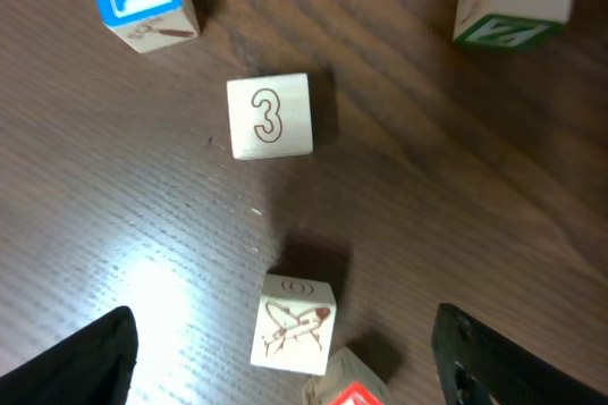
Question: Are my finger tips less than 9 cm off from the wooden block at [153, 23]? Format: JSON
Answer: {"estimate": false}

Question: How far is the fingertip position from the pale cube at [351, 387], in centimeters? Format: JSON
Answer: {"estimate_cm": 7}

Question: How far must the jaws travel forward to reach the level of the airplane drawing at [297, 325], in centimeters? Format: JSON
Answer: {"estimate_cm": 4}

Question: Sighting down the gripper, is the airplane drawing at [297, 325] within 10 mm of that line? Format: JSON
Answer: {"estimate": false}

